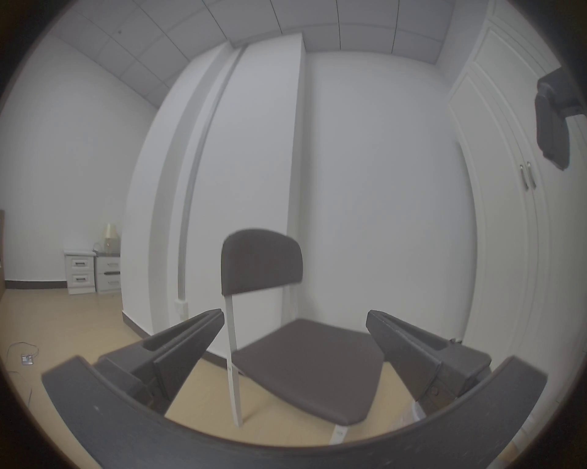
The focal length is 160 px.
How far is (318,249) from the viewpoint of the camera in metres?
0.936

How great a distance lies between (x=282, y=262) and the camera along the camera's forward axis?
0.573 meters

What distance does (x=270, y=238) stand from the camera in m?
0.541

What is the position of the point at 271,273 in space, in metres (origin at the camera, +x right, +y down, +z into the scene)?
(-0.075, 0.129, 0.523)

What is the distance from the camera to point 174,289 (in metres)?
0.803

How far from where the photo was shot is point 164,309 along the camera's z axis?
2.557 feet

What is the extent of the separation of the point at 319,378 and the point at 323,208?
83.8cm

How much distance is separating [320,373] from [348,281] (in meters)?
0.638

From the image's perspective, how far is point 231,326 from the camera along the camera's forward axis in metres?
0.395

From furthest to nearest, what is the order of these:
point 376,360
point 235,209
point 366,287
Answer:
point 366,287, point 235,209, point 376,360

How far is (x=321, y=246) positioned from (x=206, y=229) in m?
0.663

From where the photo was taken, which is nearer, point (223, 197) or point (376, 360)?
point (376, 360)

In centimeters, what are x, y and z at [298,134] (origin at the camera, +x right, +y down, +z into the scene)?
(2.5, -60.8, 85.5)

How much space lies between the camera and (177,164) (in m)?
0.852

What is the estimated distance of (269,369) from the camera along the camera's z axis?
1.013 feet

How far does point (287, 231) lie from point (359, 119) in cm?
100.6

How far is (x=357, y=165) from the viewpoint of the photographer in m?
0.927

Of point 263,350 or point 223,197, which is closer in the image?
point 263,350

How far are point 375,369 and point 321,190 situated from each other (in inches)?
36.08

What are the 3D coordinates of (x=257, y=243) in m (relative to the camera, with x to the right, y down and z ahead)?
(-0.114, 0.024, 0.487)

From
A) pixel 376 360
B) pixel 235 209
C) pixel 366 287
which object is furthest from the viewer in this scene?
pixel 366 287

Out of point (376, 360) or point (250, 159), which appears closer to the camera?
point (376, 360)

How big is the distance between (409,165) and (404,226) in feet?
1.414
